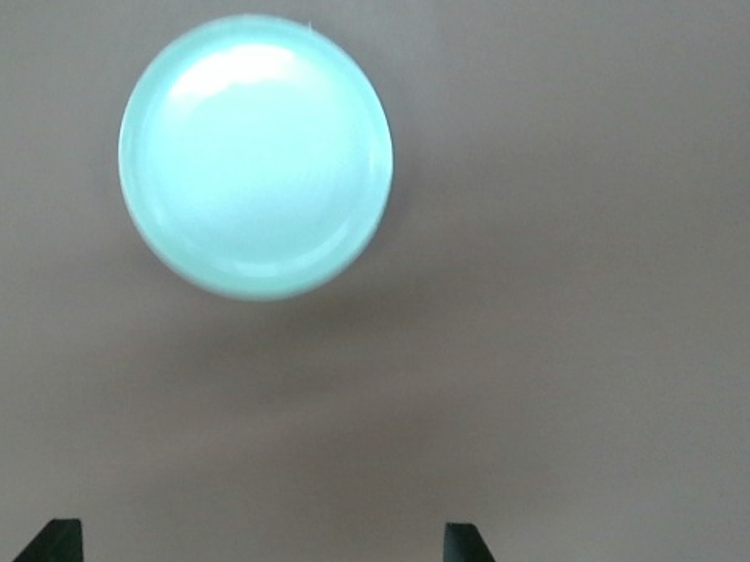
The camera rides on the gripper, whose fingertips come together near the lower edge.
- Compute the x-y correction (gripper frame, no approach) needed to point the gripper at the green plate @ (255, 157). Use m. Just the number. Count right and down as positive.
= [-0.024, -0.142]
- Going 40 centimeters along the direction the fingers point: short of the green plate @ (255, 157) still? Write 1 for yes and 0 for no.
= 0
